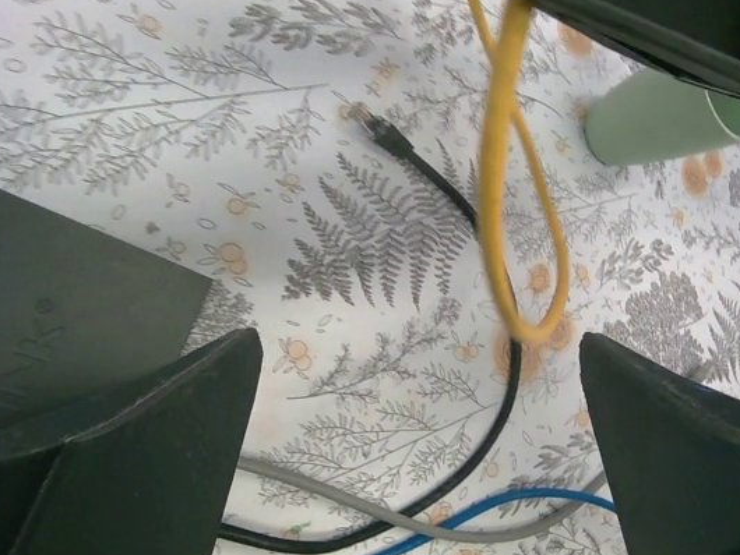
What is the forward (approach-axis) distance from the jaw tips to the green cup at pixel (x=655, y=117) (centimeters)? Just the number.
24.3
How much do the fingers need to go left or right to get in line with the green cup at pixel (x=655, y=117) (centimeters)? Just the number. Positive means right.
15.9
